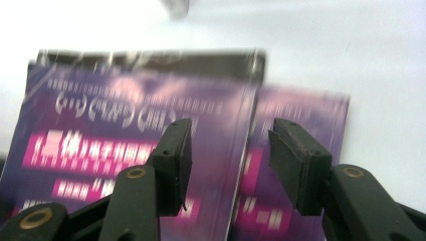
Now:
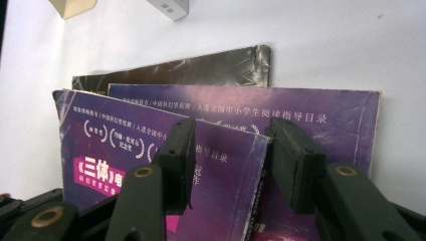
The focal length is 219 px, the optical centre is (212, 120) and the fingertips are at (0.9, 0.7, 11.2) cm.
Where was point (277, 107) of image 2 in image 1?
[271, 103]
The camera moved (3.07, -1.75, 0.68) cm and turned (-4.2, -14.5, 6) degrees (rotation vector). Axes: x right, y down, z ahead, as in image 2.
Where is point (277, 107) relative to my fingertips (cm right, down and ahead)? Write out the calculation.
In image 1: (271, 103)
Lens distortion: small
With the camera's turn undone = (271, 103) rotated by (4.2, 14.5, -6) degrees = (334, 74)
Parallax in x = 334 - 277 = 57 px
Pixels from centre = 334 - 212 = 122 px
Depth = (focal length × move right - pixels from centre × move ahead) / parallax = (219 × 3.07 - 122 × 0.68) / 57 = (672.33 - 82.96) / 57 = 589.37 / 57 = 10.3 cm
Right of the camera = (x - centre x) × depth / focal length = (277 - 212) × 10.3 / 219 = 3.1 cm
Down from the camera = (y - centre y) × depth / focal length = (107 - 120) × 10.3 / 219 = -0.6 cm
From the fingertips = (right, down, depth) - fingertips = (3.1, -0.6, 10.3) - (0.9, 0.7, 11.2) = (2.2, -1.3, -0.9) cm
If I closed now, would that point be between the fingertips? maybe
